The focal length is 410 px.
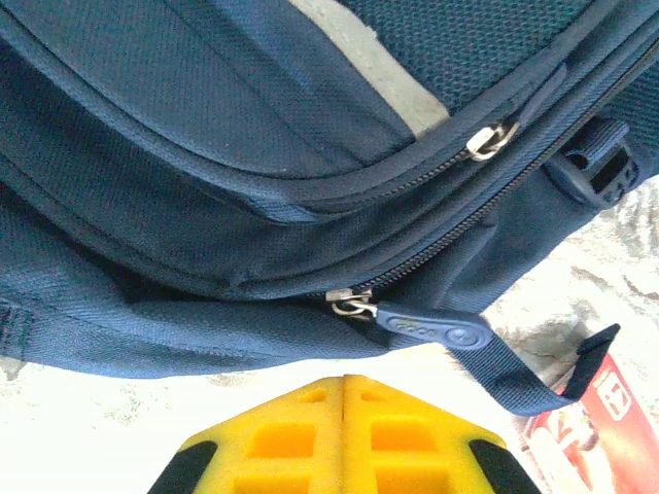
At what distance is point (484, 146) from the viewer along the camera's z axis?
0.097 metres

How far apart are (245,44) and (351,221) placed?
0.050 metres

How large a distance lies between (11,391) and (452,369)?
0.629ft

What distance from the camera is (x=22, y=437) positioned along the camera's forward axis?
15.2 centimetres

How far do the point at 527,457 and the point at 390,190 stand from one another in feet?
0.640

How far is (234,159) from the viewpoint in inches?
3.53

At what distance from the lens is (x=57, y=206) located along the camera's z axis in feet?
0.326

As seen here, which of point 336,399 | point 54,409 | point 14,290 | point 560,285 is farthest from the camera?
point 560,285

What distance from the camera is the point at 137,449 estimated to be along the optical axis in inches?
6.40

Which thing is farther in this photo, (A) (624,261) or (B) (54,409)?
(A) (624,261)

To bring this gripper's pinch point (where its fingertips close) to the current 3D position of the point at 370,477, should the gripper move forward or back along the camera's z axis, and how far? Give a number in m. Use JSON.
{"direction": "back", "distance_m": 0.038}

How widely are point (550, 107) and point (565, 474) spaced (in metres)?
0.214

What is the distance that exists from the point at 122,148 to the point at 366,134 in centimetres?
6.5

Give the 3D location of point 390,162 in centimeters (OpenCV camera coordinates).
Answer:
(1.3, -2.0, 9.3)

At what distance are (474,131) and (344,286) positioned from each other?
0.172 ft

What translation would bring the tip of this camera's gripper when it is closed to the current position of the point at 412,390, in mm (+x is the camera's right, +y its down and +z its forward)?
(37, 36, 107)

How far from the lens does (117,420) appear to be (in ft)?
0.530

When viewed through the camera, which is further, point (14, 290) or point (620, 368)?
point (620, 368)

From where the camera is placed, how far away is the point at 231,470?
0.186ft

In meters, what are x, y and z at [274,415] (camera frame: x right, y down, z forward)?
(-0.011, 0.030, 0.072)

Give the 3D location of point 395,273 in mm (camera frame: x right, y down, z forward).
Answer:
(17, 7, 115)

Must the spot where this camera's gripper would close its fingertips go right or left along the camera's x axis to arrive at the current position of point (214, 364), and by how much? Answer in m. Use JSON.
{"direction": "left", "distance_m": 0.045}

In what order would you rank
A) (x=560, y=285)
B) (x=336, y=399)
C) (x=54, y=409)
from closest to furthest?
(x=336, y=399), (x=54, y=409), (x=560, y=285)

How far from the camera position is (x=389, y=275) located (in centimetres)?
11.5

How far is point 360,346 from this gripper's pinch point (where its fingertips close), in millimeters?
35

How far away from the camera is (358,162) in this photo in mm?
94

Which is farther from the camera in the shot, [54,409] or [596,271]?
[596,271]
